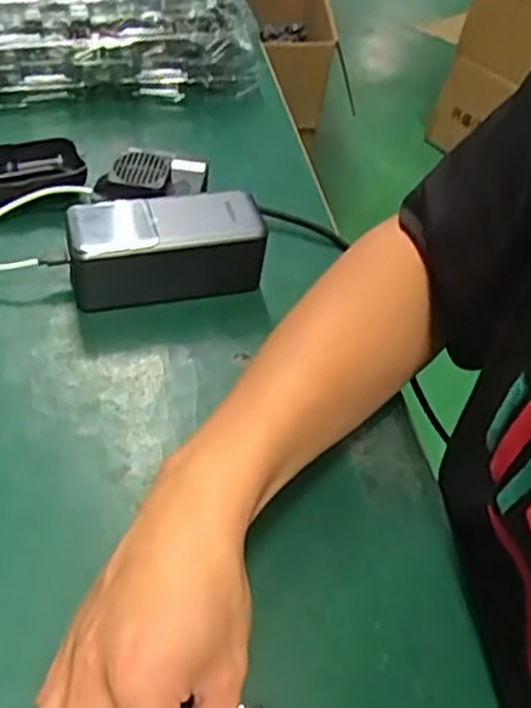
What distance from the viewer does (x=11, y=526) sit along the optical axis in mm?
355

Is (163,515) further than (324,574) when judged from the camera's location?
No

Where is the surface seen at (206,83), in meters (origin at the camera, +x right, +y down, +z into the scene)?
(-0.057, -0.245, 0.658)

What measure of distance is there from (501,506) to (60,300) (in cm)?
30.7

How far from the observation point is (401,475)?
0.42 meters

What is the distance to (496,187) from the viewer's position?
34.3 cm

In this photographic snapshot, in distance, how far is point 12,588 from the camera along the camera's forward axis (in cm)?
33.6

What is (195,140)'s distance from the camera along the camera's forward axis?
2.200 feet

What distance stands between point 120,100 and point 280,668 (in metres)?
0.51

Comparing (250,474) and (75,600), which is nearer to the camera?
(250,474)

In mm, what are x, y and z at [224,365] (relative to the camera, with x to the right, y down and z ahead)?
(-27, 8, 454)

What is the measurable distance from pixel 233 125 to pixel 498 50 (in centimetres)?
138.3

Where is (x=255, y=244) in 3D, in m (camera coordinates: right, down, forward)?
(-0.009, -0.071, 0.473)

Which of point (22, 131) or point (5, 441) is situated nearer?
point (5, 441)

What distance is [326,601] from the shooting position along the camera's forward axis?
14.08 inches

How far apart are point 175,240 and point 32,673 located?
272mm

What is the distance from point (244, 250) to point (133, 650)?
0.942 ft

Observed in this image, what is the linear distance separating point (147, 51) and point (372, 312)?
389mm

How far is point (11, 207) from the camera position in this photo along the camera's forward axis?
50.9 centimetres

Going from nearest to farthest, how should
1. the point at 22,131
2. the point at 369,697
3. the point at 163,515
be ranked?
the point at 163,515 → the point at 369,697 → the point at 22,131

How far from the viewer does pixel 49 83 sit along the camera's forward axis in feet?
2.03

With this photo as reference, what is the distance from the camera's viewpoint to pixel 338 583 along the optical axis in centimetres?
36.4

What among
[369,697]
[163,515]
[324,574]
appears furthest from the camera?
[324,574]
